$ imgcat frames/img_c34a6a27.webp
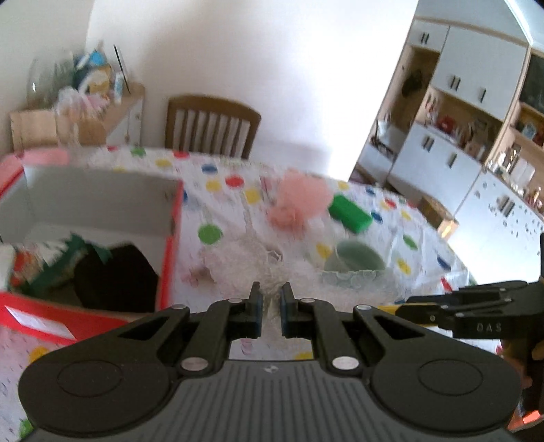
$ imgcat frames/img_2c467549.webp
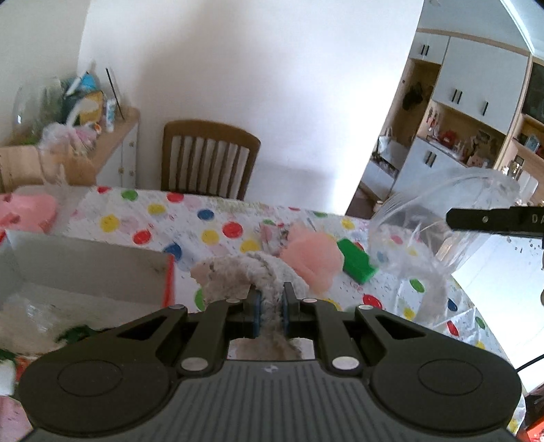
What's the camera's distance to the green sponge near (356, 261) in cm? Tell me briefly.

That's 52.6 centimetres.

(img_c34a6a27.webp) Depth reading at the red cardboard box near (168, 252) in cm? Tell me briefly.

22.9 centimetres.

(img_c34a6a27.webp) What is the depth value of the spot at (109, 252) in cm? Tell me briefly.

26.0 centimetres or so.

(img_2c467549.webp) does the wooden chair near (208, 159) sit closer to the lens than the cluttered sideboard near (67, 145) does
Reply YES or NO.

NO

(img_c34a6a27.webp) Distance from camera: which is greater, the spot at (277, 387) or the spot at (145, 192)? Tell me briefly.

The spot at (145, 192), by depth.

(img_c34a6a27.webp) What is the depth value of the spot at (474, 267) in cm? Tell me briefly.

Depth: 169.7 centimetres.

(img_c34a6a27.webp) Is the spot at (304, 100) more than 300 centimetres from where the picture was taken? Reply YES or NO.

NO

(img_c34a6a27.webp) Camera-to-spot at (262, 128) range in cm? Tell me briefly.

The camera is 130.8 centimetres from the spot at (262, 128).

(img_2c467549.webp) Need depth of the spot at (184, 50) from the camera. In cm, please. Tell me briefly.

89.1 centimetres.

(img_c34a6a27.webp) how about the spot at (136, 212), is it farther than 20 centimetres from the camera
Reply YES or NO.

YES

